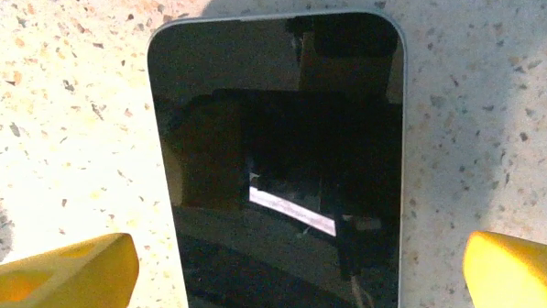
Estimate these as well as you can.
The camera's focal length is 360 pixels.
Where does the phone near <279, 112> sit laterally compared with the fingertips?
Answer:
Left 6 mm.
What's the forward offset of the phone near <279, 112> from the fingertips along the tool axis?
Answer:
~25 mm.
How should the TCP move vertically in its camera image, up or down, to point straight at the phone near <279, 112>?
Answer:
Up.
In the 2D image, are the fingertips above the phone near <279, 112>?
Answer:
No.
